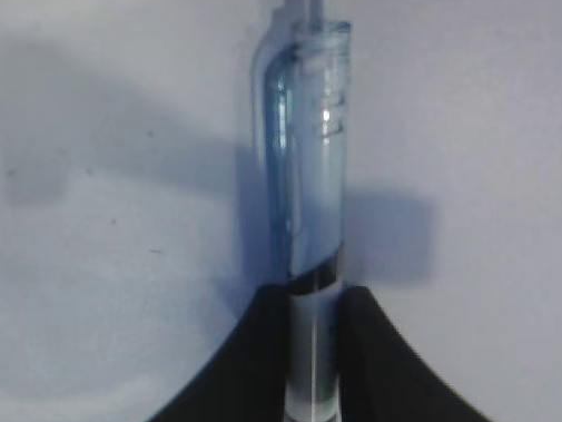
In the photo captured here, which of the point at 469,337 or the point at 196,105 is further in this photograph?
the point at 469,337

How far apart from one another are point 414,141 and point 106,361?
7.7 centimetres

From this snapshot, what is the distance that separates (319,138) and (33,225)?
5.6 centimetres

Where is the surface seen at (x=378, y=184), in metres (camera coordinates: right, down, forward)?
(0.019, -0.005, 0.107)

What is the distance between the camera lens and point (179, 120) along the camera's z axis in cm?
9.7

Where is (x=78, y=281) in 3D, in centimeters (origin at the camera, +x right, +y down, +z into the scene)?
(-3.9, 1.4, 11.0)

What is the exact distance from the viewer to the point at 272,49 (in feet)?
0.29

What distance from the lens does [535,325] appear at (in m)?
0.12

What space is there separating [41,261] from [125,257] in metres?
0.01

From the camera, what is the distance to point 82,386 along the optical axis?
12.0 centimetres

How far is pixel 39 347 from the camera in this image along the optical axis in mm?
115

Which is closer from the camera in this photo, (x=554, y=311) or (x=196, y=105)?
(x=196, y=105)

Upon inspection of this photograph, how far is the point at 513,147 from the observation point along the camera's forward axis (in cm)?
10.6

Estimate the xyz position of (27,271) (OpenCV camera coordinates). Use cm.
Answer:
(-4.9, 1.1, 10.9)

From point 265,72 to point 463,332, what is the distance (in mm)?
73

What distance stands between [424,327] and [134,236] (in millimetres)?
65

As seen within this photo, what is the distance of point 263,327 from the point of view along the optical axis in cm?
9.9

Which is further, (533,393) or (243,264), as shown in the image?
(533,393)

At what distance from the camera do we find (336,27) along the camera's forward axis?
91 mm

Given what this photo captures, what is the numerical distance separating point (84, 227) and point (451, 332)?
0.262 feet

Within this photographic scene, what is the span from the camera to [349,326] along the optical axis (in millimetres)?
103
